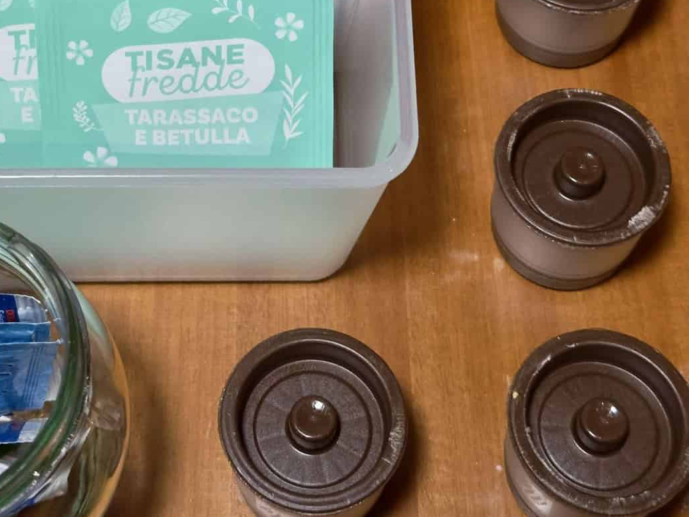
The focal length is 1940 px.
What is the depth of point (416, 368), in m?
0.432
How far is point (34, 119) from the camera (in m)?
0.435
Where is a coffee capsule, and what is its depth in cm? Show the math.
Location: (575, 186)
Opposite edges: (541, 283), (606, 95)
Apparent size = √((606 - 541)² + (283 - 95)²) = 199 px
Actual size ≈ 4.4 cm
Depth = focal length · actual size / apparent size = 1940 · 4.4 / 199 = 42.9 cm
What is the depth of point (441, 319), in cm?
43.9
